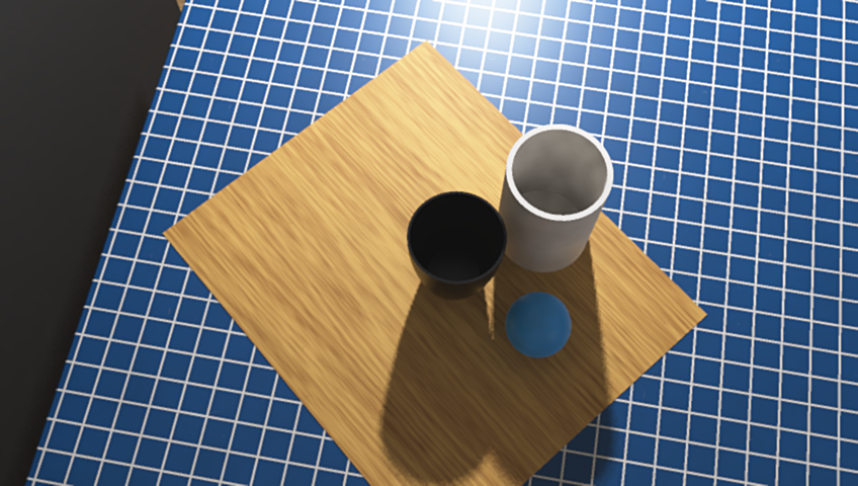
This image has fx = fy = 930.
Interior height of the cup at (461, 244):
88 millimetres
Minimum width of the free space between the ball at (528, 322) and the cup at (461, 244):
28 millimetres
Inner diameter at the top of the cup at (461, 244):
78 millimetres
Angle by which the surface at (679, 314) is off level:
0 degrees
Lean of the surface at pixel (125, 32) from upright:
0 degrees
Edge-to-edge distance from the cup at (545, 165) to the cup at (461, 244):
10 millimetres
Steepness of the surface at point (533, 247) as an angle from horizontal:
90 degrees
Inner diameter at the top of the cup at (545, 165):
78 millimetres
